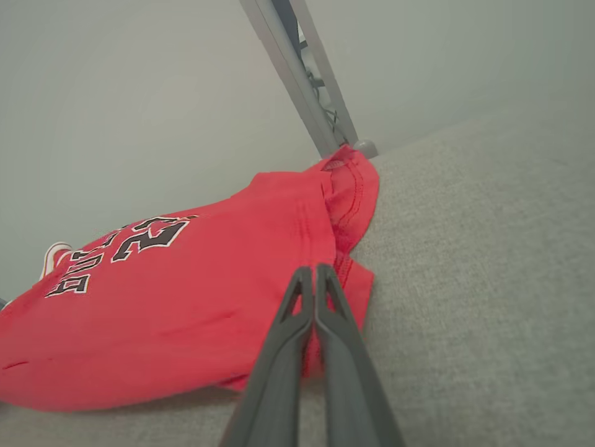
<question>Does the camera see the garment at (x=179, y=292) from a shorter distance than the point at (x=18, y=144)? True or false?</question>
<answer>True</answer>
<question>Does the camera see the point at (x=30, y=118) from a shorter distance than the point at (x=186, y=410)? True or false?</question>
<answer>False</answer>
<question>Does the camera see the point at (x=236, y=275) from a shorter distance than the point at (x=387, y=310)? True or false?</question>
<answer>False</answer>
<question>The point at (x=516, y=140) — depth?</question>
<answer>176 mm</answer>
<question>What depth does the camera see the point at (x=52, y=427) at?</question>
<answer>178 mm</answer>
